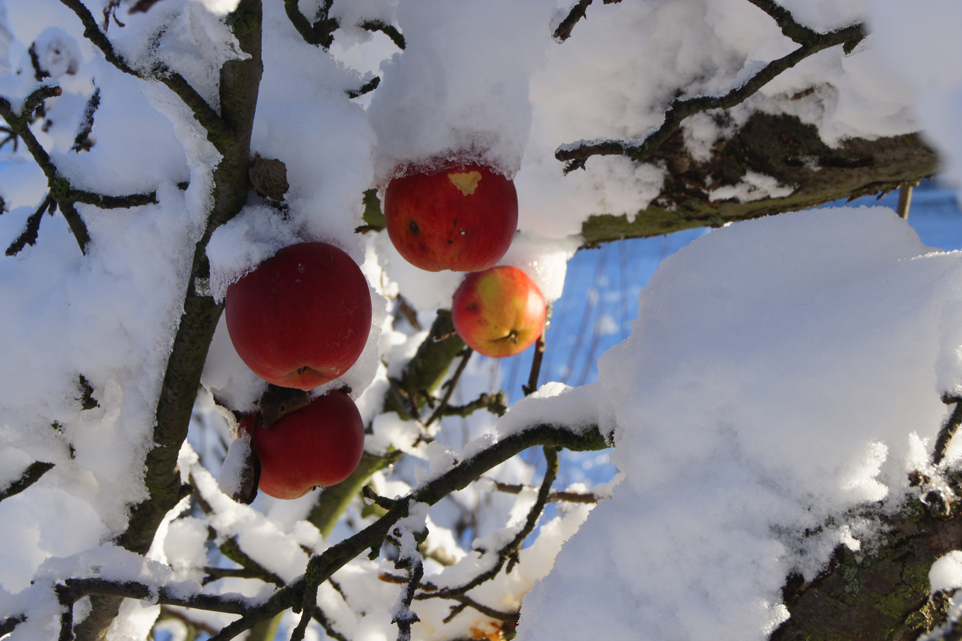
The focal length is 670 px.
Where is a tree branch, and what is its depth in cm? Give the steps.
Pixel: (713, 101)
Endpoints: (566, 173), (863, 26)
Apparent span = sqrt((863 - 566)**2 + (173 - 26)**2) = 331 px
Actual span ~ 17.1 cm
Depth = focal length * actual span / apparent span = 670 * 17.1 / 331 = 34.6 cm
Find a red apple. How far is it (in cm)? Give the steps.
Pixel: (299, 315)
Endpoints: (247, 365), (355, 263)
Apparent span = sqrt((355 - 247)**2 + (365 - 263)**2) = 149 px
Actual span ~ 7.6 cm
Depth = focal length * actual span / apparent span = 670 * 7.6 / 149 = 34.2 cm
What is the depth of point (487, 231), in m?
0.41
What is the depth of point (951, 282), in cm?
29.0
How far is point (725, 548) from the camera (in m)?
0.29
